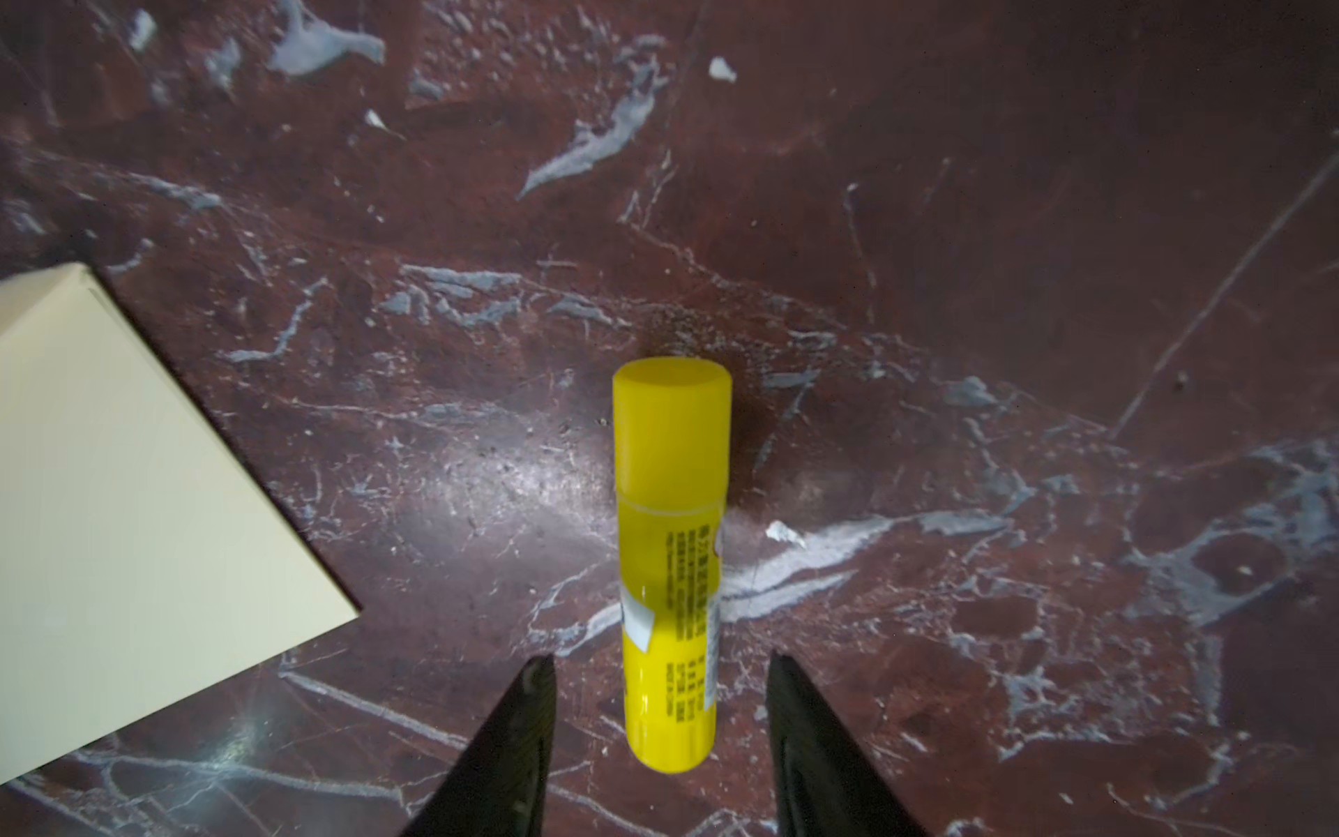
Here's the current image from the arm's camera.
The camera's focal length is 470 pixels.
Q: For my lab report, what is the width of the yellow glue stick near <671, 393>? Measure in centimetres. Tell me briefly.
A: Around 2.3 cm across.
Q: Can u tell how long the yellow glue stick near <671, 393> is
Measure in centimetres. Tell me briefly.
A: Best guess, 10.0 cm.
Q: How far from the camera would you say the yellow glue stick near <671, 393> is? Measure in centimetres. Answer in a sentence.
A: The camera is 9.2 cm from the yellow glue stick near <671, 393>.
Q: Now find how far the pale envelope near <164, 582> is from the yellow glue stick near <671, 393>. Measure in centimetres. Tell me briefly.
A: Just about 17.7 cm.
